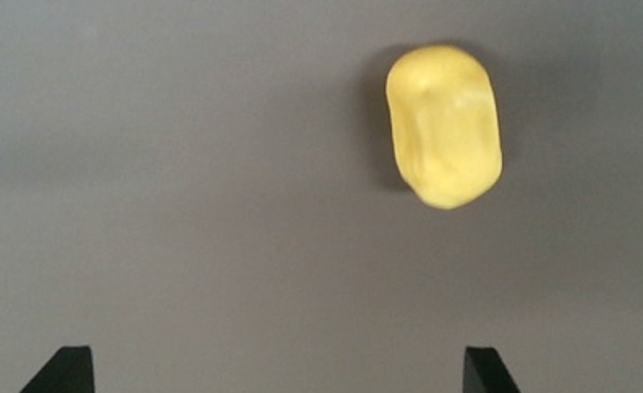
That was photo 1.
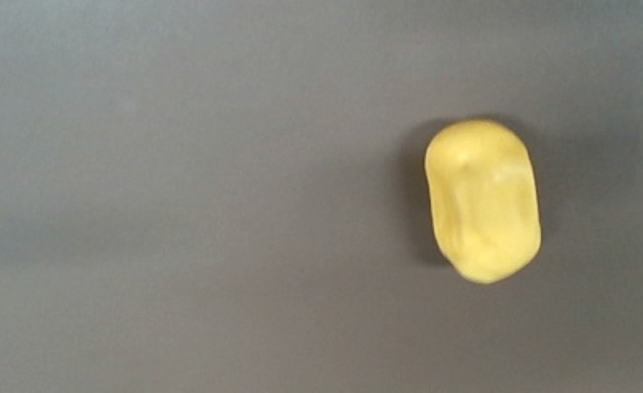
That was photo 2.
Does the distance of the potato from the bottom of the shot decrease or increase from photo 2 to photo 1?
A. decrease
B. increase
B.
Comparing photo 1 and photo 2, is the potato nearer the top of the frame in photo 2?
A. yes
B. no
B.
